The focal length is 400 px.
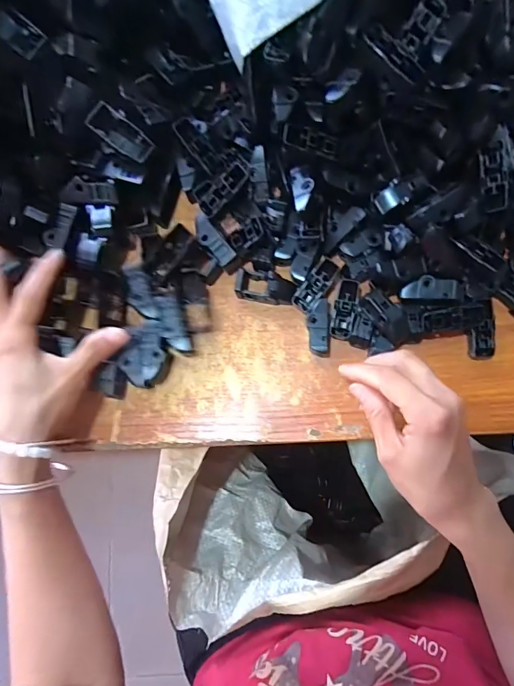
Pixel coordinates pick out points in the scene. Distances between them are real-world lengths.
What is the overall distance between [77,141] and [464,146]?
0.306 m

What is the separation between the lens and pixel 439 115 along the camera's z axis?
0.975 feet

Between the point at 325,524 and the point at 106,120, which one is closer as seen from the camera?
the point at 106,120

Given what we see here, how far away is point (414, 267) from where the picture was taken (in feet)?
1.050

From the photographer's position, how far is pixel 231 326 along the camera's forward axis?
0.356m

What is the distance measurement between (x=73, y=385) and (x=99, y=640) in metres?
0.198

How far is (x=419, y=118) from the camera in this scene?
30.2cm

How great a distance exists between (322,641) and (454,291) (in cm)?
29.3

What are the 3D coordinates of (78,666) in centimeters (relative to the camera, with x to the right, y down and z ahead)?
(-13.2, 24.0, 28.8)

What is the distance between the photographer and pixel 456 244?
1.019 ft

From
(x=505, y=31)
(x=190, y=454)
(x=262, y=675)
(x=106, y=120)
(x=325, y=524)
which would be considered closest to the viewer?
(x=262, y=675)

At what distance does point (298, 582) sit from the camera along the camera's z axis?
0.346 metres

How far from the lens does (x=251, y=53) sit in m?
0.322

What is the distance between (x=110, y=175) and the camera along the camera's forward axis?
0.346 metres

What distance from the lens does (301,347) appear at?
34.5cm

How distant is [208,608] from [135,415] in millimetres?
205

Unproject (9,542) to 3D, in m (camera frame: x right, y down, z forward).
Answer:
(-0.176, 0.144, 0.294)

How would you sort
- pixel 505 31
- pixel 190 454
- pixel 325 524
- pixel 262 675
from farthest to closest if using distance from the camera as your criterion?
pixel 325 524, pixel 190 454, pixel 505 31, pixel 262 675

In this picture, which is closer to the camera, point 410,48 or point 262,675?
point 262,675

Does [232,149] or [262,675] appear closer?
[262,675]

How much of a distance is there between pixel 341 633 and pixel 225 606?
134 mm

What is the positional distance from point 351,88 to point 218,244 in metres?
0.149

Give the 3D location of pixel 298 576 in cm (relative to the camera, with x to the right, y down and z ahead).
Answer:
(3.9, 21.9, 35.2)
